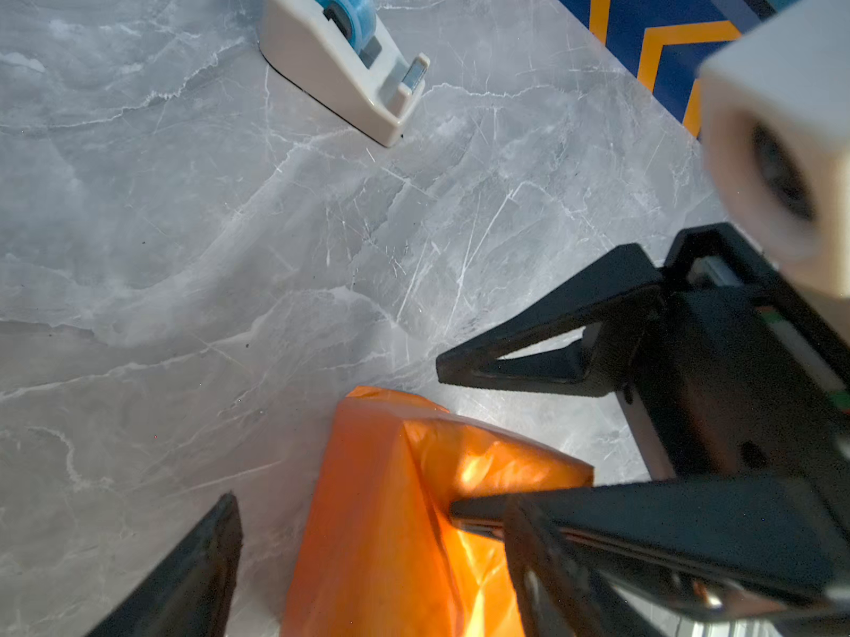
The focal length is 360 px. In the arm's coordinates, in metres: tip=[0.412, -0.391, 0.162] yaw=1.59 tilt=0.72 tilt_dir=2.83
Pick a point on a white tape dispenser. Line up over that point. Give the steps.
White tape dispenser: pixel (329, 45)
Going straight down, the gripper lands at: (309, 444)
Gap right in the picture ≈ -0.001 m
Gap up in the picture ≈ 0.235 m
Picture right, in the arm's axes = (cos(yaw), sin(yaw)) = (cos(1.59), sin(1.59)) = (-0.019, 1.000)
Picture up, in the arm's axes = (-sin(yaw), cos(yaw)) = (-1.000, -0.019)
Move = gap right × picture right + gap up × picture up = -0.001 × (-0.019, 1.000) + 0.235 × (-1.000, -0.019) = (-0.235, -0.005) m
Goal = tip + move = (0.412, -0.391) + (-0.235, -0.005) = (0.177, -0.396) m
Length of the move = √((-0.235)² + (-0.005)²) = 0.235 m
Lined up already (within 0.02 m)? 0.235 ≥ 0.02, so no
